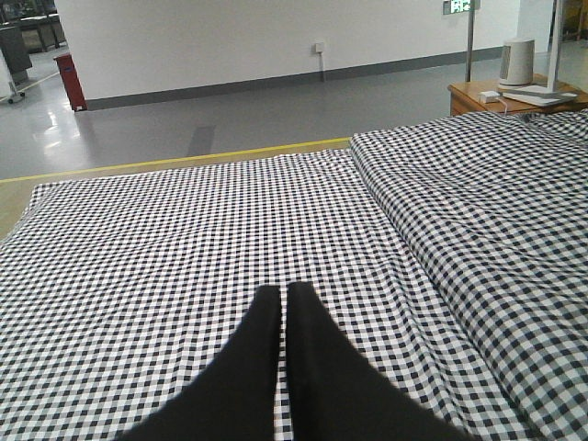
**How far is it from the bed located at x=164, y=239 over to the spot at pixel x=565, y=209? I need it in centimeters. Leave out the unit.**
84.2

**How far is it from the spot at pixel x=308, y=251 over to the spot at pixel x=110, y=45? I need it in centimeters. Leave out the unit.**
415.1

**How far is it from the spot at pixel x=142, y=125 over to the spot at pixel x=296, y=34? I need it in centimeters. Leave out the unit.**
170.1

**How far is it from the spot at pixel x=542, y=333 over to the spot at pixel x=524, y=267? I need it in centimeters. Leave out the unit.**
14.8

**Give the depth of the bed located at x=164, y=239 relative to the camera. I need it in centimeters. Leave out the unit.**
109.6

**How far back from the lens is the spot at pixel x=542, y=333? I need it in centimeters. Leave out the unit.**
58.8

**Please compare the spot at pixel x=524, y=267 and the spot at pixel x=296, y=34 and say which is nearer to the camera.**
spot at pixel x=524, y=267

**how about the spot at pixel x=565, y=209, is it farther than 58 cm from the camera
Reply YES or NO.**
YES

